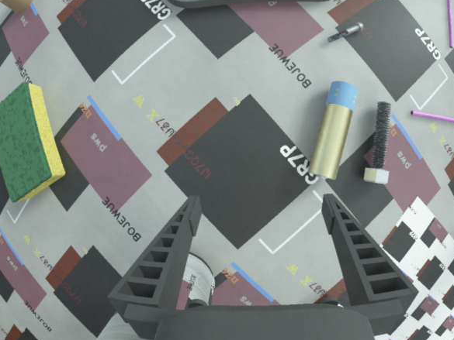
* **required lateral move for the battery at (333,130):** Right.
* **the bolt at (346,32) forward offset from the gripper tips along the tool axis:** 10.8 cm.
* **required lateral move for the sponge at (25,142):** Left.
* **Image-frame vertical shift to point the gripper at the bolt at (346,32):** Up.
* **the bolt at (346,32) lateral offset from the fingertips:** 7.0 cm right.
